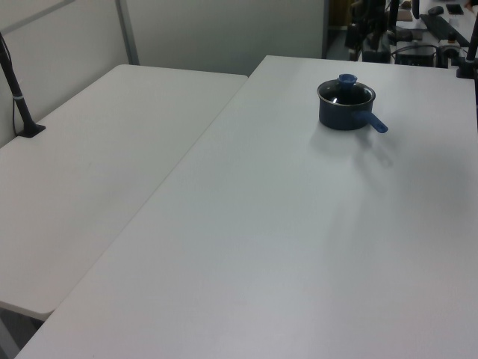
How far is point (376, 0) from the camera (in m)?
1.13
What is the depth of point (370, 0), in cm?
113.6
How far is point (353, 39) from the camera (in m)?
1.18
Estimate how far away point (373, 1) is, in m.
1.13
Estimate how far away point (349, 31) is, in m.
1.18
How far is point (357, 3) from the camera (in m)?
1.16
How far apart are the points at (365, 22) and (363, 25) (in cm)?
1.1
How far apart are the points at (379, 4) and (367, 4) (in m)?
0.03
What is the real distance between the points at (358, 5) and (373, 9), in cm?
3.8
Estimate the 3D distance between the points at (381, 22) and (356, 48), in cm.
11.5
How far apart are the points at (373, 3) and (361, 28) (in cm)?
7.0
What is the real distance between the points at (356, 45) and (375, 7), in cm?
10.1
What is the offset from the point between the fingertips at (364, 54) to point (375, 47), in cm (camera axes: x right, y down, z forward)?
3.5, -2.3, 1.5
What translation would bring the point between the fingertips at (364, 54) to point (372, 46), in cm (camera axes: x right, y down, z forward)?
2.9, -2.7, 2.1
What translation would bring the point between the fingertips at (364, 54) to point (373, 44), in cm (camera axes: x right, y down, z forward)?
2.9, -3.2, 1.6
